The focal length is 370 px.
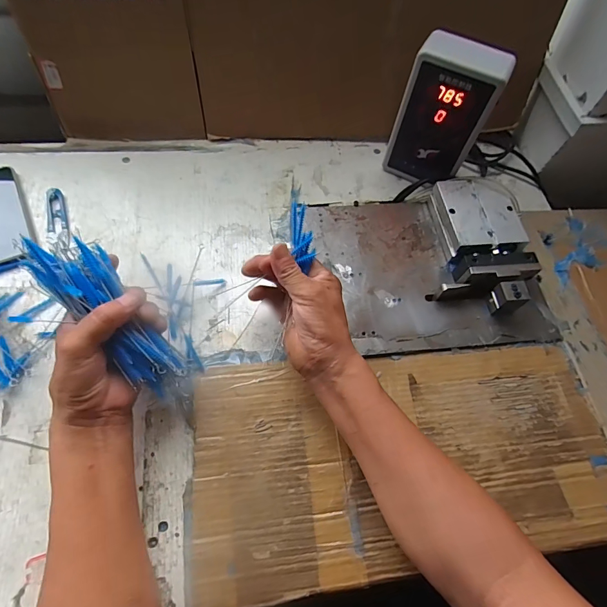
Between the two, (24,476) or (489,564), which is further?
(24,476)

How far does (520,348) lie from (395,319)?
6.23 inches

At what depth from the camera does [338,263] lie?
491mm

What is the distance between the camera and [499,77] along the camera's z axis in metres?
0.42

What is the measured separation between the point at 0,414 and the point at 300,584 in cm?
34.7

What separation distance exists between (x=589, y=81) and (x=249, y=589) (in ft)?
2.41

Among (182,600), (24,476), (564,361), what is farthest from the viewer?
(564,361)

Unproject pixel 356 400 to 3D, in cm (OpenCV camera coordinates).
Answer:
(4.9, 8.9, 33.9)

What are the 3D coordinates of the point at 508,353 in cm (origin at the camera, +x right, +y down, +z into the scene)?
(25.2, 6.1, 45.4)

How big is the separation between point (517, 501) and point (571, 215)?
1.404ft

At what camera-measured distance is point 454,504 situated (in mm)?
303

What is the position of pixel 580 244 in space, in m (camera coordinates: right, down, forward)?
(0.408, -0.087, 0.545)

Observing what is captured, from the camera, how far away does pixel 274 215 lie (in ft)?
1.76

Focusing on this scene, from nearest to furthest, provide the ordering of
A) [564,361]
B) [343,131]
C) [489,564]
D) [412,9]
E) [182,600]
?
1. [489,564]
2. [182,600]
3. [564,361]
4. [412,9]
5. [343,131]

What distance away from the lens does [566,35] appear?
534 mm

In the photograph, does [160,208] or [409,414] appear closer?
[409,414]

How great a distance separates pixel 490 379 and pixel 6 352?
55.0 centimetres

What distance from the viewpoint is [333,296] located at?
36.4 cm

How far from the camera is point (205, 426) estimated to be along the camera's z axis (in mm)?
391

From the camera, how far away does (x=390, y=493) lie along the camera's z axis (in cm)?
32.5

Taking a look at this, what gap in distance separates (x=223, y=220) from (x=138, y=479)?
336 millimetres

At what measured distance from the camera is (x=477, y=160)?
611 mm

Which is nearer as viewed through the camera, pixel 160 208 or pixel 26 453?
pixel 26 453
